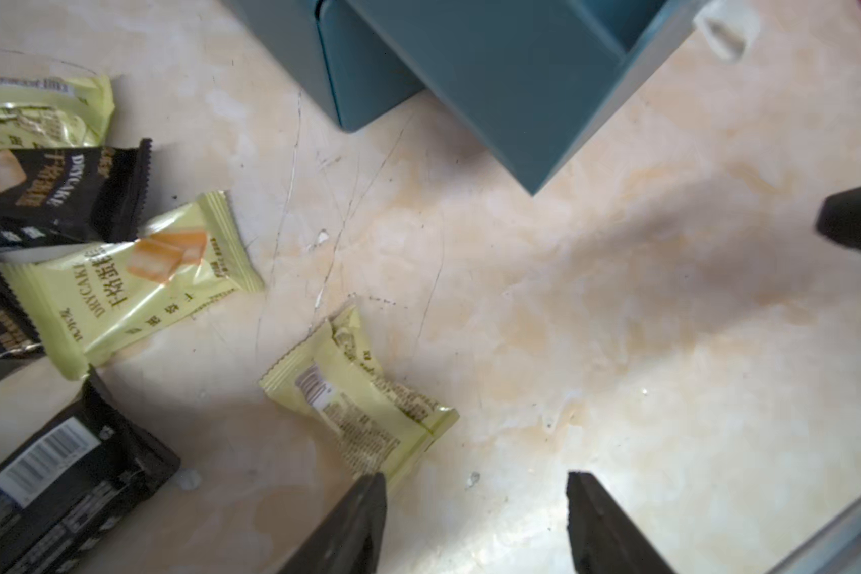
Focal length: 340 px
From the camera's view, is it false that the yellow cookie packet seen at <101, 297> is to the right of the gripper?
Yes.

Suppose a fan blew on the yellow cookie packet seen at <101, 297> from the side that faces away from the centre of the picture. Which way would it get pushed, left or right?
Right.

